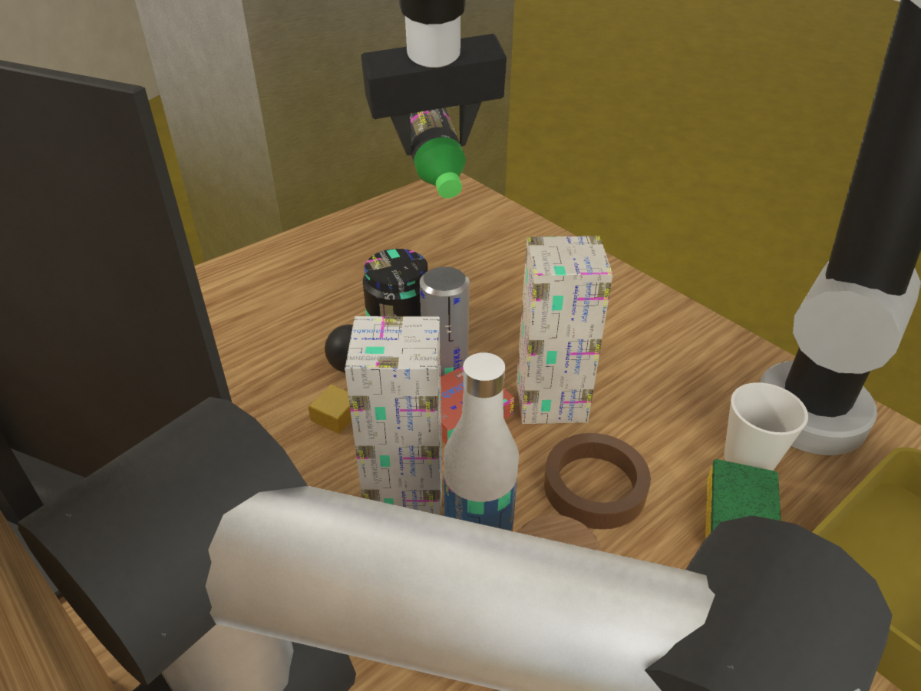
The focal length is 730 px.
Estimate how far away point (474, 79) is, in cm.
82.5
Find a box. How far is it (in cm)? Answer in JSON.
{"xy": [561, 327], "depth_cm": 70.9}
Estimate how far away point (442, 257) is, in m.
1.047
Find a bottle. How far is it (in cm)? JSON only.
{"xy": [481, 450], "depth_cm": 54.8}
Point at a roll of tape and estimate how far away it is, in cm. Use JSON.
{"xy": [590, 508], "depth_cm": 68.0}
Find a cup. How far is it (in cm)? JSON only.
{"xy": [767, 415], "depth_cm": 74.9}
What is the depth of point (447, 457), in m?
0.570
